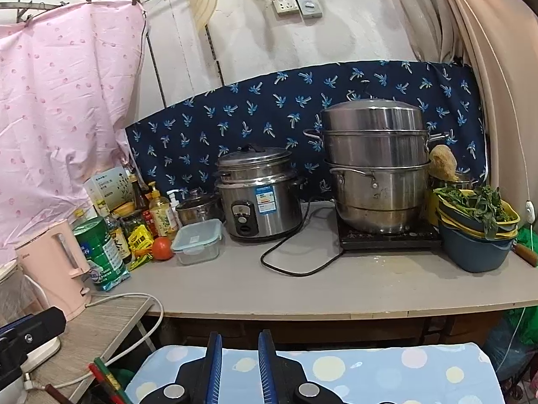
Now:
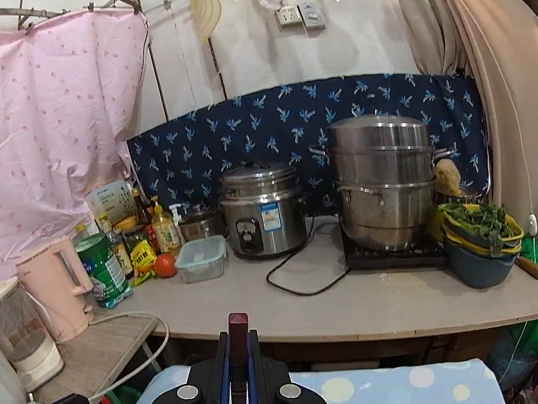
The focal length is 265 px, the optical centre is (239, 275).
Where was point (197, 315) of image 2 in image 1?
[192, 295]
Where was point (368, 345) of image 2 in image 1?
[362, 326]
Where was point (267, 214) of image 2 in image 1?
[261, 196]
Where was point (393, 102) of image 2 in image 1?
[389, 88]
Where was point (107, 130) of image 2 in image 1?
[105, 117]
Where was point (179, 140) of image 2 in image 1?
[177, 127]
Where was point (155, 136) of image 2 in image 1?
[153, 123]
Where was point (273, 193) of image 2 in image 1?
[268, 176]
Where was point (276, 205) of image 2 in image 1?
[271, 188]
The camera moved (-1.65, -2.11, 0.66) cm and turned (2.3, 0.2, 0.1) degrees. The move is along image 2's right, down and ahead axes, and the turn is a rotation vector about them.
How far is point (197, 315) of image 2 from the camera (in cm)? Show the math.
In image 1: (192, 295)
Lens distortion: small
With the camera's turn undone = (192, 295) rotated by (-2.3, -0.2, -0.1) degrees = (191, 306)
Shift in y = 306 - 315 = -9 px, too small to triangulate
Depth by eye ~ 62.2 cm
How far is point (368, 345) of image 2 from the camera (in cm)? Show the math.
In image 1: (362, 326)
Lens distortion: too large to triangulate
Depth by eye ~ 53.8 cm
